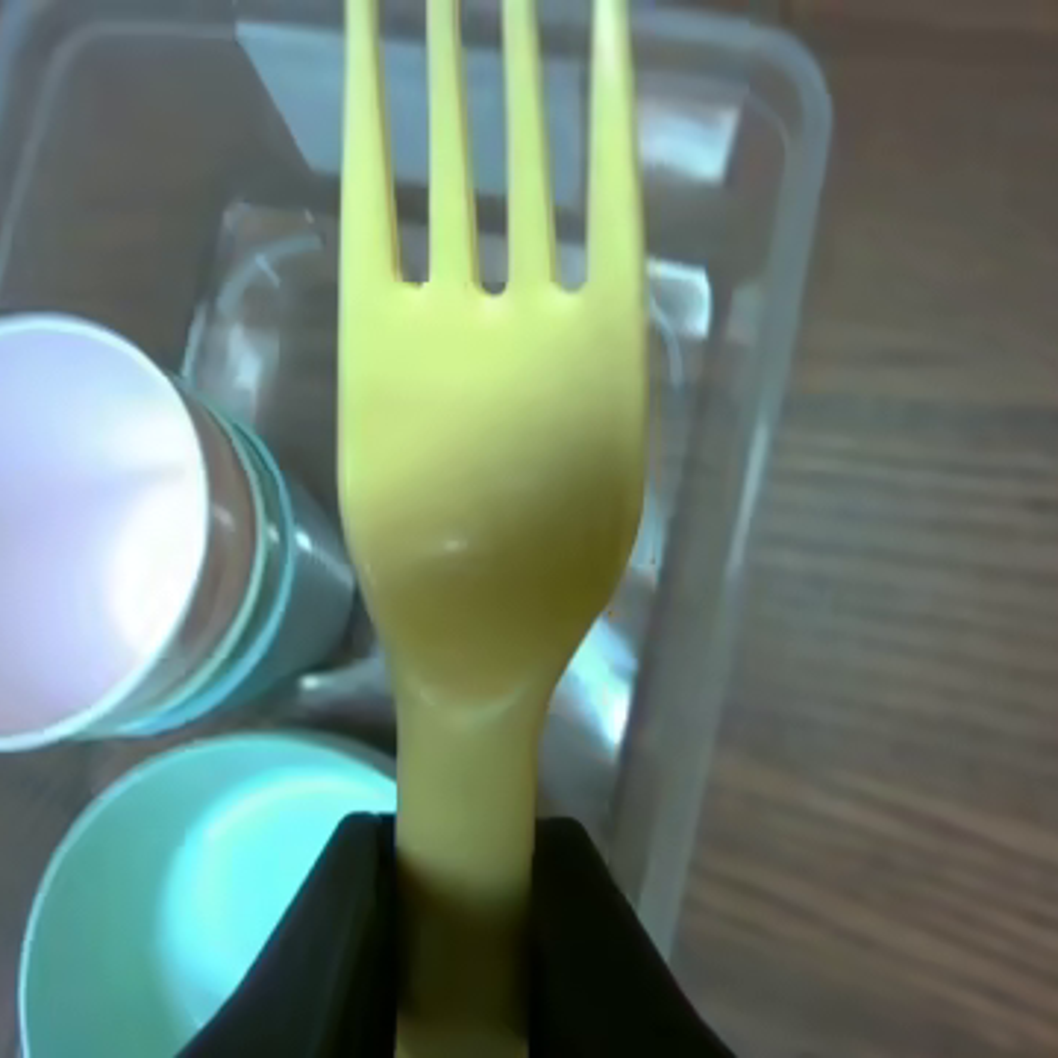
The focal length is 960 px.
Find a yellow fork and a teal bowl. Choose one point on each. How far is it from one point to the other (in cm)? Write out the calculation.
Yellow fork: at (489, 380), depth ≈ 8.2 cm
Teal bowl: at (189, 850), depth ≈ 26.2 cm
Difference across the image ≈ 12.8 cm
Depth difference = 26.2 - 8.2 = 18.0 cm
Straight-line distance = √(difference across the image² + depth difference²) = √(12.8² + 18.0²) = 22.1 cm
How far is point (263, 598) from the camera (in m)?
0.190
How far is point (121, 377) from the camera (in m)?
0.175
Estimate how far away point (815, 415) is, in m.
0.269
